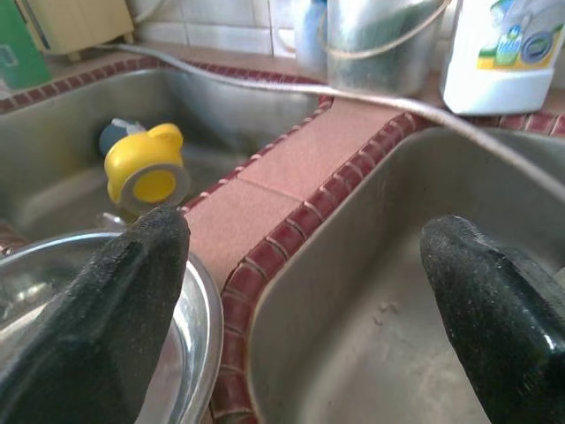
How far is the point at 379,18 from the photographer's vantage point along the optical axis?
0.30 meters

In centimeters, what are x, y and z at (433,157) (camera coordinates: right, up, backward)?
(14.1, 4.6, -33.1)

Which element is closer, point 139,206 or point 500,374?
point 500,374

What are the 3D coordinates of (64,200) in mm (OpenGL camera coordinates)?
(-331, 9, -539)

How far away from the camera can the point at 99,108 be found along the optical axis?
563 millimetres

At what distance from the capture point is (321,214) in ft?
0.77

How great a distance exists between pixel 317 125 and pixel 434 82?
0.13 meters

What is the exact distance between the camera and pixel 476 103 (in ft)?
0.97

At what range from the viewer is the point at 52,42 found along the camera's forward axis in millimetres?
550

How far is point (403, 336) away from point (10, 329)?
294 millimetres

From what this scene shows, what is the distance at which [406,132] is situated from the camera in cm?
31.4

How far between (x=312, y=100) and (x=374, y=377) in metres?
0.28

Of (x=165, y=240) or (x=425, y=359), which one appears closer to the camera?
(x=165, y=240)

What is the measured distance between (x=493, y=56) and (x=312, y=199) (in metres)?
0.18

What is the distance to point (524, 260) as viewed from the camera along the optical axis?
70 millimetres

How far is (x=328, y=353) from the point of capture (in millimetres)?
300

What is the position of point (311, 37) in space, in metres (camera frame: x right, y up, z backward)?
(0.033, 0.191, -0.399)

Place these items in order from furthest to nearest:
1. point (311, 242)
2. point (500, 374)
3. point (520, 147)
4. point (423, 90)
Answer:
point (423, 90) > point (520, 147) > point (311, 242) > point (500, 374)

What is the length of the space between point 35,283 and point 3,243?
3.29 inches

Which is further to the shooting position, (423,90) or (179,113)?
(179,113)

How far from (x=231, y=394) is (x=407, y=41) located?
0.968 ft

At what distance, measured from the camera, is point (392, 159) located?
11.90 inches

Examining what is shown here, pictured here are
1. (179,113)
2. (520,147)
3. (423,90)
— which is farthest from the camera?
(179,113)
